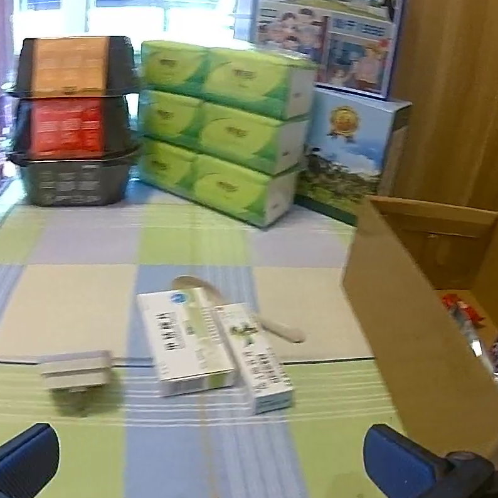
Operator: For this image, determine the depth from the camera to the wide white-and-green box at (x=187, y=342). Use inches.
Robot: 17.6 inches
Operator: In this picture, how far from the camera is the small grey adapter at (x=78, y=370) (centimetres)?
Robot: 37.3 centimetres
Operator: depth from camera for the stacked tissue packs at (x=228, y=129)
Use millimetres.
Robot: 623 millimetres
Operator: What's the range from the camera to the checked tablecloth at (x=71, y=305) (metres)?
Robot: 0.511 metres
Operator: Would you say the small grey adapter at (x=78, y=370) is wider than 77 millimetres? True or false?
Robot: false
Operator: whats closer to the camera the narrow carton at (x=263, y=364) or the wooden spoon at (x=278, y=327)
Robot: the narrow carton
